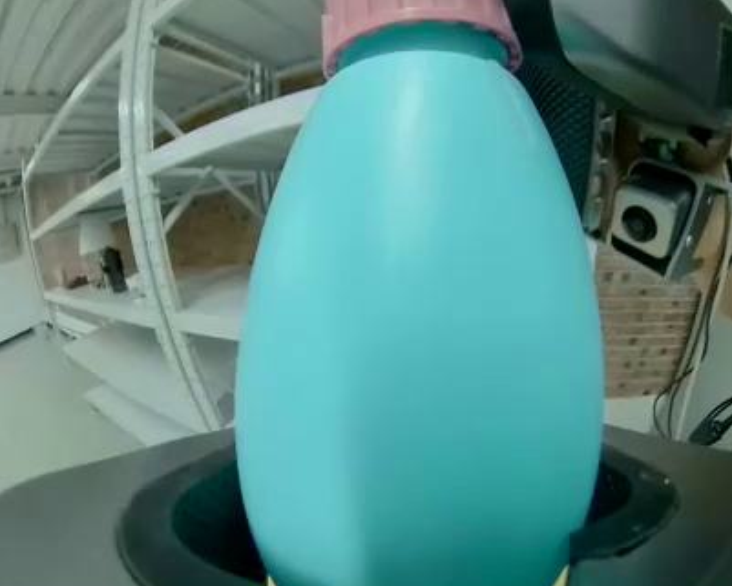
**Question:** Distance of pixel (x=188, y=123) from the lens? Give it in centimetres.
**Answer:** It's 125.2 cm away.

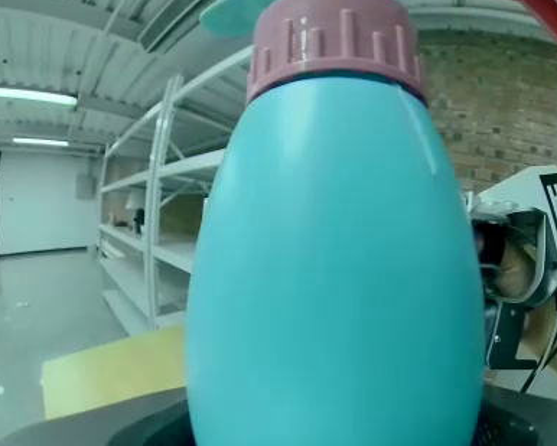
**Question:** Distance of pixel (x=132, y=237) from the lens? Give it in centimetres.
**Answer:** It's 151.7 cm away.

